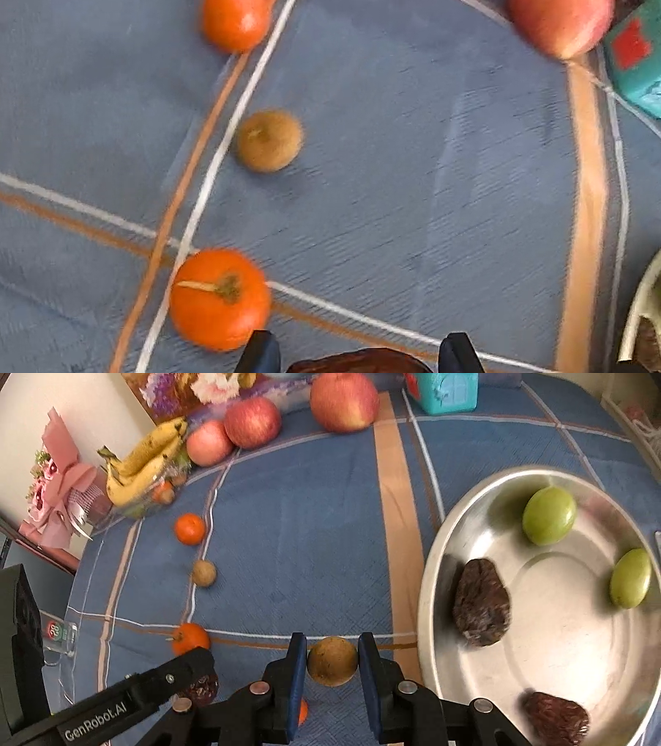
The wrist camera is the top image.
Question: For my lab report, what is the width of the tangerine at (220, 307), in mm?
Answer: 36

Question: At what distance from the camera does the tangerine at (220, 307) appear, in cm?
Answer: 14.2

